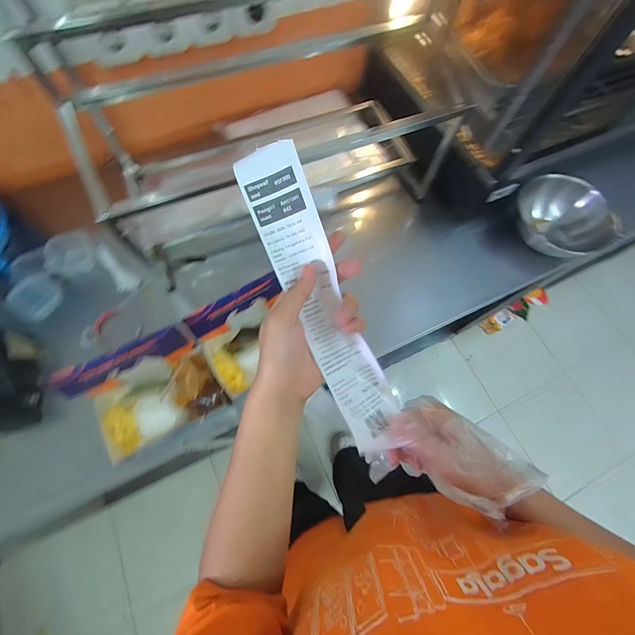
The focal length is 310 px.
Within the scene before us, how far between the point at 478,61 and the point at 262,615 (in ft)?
2.674

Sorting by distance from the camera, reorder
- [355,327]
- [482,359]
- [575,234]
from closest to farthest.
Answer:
1. [355,327]
2. [575,234]
3. [482,359]

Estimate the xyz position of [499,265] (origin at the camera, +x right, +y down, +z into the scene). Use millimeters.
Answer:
(424, -122, 733)

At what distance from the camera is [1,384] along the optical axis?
18.75 inches

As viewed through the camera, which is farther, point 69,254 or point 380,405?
point 69,254

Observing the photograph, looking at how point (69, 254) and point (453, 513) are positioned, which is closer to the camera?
point (453, 513)

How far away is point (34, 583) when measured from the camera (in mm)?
1079

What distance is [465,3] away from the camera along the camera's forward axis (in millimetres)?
563

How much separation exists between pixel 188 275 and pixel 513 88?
0.672 metres

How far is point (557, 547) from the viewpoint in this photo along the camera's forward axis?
0.758ft

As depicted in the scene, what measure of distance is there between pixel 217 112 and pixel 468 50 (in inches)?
20.69

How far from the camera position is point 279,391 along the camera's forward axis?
0.268m

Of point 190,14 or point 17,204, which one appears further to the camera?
point 17,204

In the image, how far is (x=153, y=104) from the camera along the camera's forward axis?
63.4 centimetres

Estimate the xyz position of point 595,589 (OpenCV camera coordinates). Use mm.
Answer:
(170, 166, 197)

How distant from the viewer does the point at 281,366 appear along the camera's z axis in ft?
0.845

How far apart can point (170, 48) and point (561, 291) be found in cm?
195.3

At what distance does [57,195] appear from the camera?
681 mm

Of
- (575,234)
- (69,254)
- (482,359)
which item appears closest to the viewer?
(69,254)

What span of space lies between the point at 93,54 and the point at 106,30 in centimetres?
4.2

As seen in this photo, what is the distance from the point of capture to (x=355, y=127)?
751mm

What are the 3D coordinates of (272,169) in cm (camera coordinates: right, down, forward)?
(-3.8, -12.5, 26.1)

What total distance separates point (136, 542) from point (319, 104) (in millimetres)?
1553
